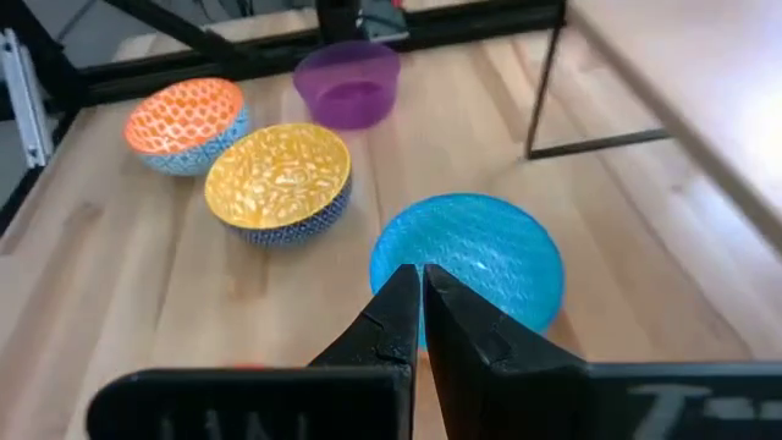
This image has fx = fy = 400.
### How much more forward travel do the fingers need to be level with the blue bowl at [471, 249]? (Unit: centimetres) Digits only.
15.3

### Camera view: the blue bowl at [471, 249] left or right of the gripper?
right

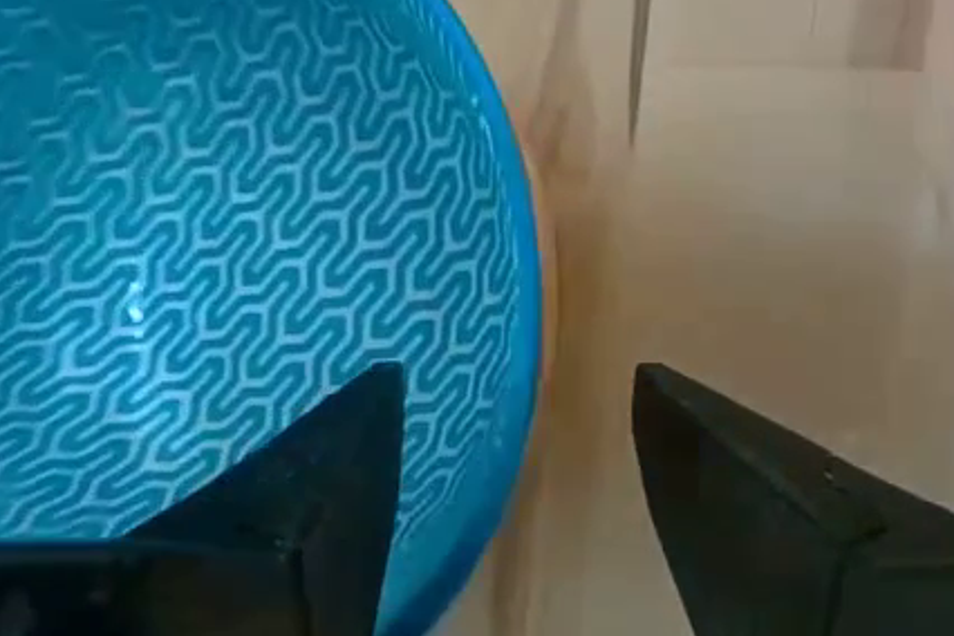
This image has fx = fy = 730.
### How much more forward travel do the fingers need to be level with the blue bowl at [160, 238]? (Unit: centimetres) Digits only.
2.4

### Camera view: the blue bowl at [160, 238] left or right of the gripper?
left

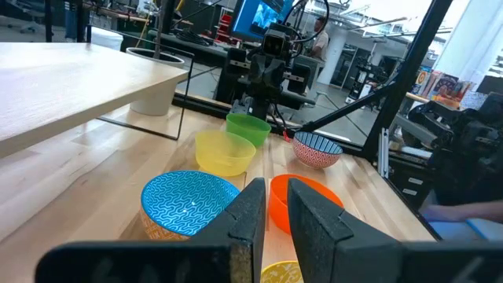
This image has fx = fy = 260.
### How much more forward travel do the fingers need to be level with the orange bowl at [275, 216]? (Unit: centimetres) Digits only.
22.7

